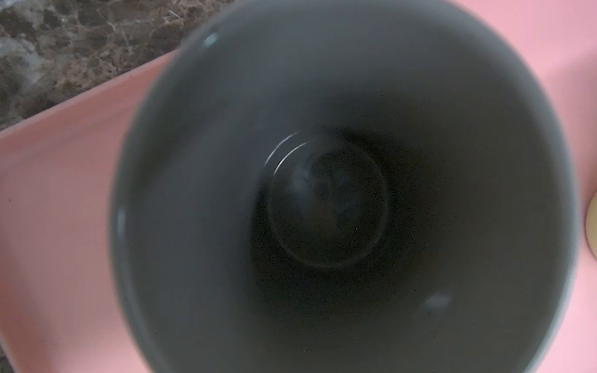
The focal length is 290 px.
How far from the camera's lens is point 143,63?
173mm

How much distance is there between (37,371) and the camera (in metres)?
0.162

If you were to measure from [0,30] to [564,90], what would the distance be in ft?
1.024

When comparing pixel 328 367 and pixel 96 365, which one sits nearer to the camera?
pixel 328 367

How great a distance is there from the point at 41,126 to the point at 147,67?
60 millimetres

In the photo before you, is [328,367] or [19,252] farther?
[19,252]

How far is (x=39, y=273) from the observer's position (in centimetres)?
17.1

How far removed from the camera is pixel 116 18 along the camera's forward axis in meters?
0.175

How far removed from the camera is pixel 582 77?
0.503 ft

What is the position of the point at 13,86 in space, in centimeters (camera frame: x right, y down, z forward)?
(-14.9, -4.9, 17.7)

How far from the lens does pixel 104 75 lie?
0.573 feet

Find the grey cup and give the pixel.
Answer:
(342, 211)

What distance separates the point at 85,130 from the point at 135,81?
0.039 meters

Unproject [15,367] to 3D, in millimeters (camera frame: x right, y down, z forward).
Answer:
(-138, 84, 158)

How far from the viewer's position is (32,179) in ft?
0.566

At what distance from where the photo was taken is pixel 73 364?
0.553 feet
